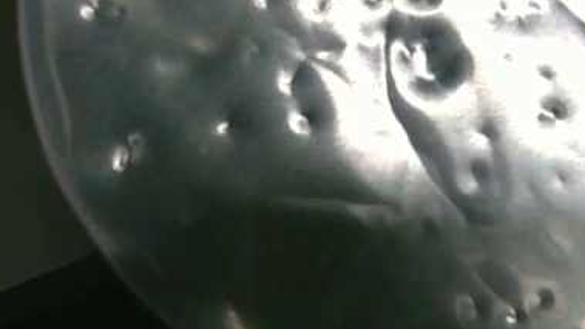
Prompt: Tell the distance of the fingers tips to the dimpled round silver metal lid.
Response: 0.097 meters

